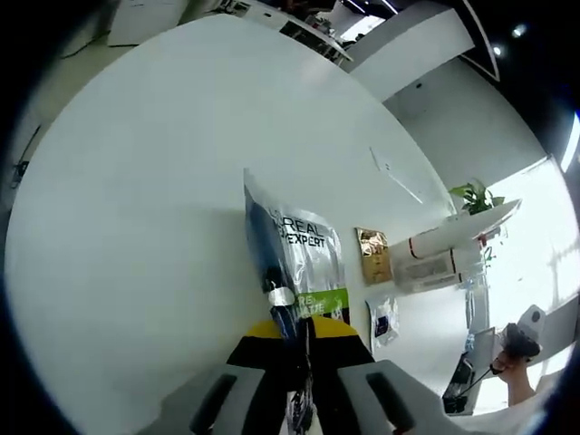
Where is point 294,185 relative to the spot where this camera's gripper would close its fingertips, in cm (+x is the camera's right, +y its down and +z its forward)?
(-0.1, -9.1, 4.7)

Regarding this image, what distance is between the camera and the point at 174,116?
0.384 ft

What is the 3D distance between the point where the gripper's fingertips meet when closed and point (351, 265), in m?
0.078

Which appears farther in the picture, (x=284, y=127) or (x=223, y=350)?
(x=284, y=127)

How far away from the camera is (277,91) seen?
21.5 cm

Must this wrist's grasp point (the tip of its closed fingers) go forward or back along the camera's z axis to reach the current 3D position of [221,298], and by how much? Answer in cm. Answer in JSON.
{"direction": "back", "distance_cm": 2.0}

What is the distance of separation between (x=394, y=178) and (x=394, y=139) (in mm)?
275

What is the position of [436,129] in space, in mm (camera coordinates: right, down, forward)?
(1958, -1434, 1914)

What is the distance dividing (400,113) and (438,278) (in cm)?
330.4

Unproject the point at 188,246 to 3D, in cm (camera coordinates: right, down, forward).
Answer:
(-6.6, 1.0, 10.2)

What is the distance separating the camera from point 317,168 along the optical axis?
20.0 cm

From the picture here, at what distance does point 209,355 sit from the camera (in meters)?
0.086

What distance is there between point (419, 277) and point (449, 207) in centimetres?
114.7

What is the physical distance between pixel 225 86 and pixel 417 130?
9.951 feet

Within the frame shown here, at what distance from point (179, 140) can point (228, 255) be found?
0.320 ft

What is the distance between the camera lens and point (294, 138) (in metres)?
0.195

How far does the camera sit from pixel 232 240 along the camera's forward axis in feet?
0.396

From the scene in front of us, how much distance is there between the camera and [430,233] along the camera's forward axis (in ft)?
0.592

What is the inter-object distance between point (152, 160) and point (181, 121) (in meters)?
0.048

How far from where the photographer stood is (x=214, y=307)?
3.91 inches

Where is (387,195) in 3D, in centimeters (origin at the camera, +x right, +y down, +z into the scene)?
(14.7, -5.7, 29.1)

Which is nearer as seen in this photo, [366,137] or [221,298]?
[221,298]

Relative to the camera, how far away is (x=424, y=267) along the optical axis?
0.181m

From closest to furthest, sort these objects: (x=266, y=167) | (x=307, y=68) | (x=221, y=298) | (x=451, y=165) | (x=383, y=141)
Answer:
(x=221, y=298)
(x=266, y=167)
(x=307, y=68)
(x=383, y=141)
(x=451, y=165)

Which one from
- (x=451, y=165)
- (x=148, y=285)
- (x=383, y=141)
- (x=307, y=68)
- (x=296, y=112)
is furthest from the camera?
(x=451, y=165)

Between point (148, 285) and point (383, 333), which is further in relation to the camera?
point (383, 333)

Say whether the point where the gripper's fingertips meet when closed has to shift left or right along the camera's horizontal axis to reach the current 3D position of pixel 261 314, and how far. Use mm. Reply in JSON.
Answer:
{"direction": "left", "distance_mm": 22}
